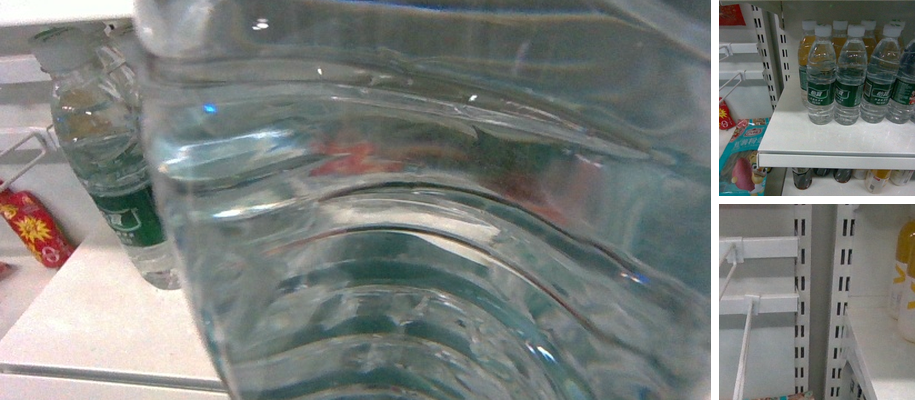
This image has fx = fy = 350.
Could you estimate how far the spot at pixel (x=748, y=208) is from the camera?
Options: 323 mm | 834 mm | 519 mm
519 mm
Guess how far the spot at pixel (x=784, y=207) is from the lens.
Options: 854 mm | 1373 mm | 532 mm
532 mm
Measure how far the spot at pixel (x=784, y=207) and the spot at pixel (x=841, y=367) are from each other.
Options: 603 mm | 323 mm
323 mm
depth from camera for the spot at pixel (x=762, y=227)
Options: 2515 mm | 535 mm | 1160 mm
535 mm
